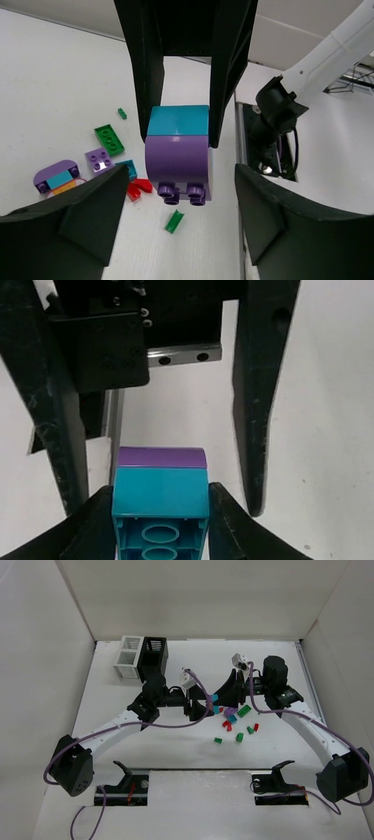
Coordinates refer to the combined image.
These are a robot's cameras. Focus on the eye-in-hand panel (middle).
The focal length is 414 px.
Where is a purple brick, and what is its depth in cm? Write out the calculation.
Location: (161, 458)
Edge pixels: (118, 455), (205, 458)
Size in pixels = √((205 - 118)² + (458 - 455)²) = 87 px
Physical size ≈ 3.1 cm
Depth = focal length × physical size / size in pixels = 414 × 3.1 / 87 = 14.8 cm
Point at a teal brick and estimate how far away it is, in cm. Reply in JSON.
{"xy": [158, 535], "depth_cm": 14.5}
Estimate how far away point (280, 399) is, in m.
0.493
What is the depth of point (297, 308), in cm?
56.6
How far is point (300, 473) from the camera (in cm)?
43.4
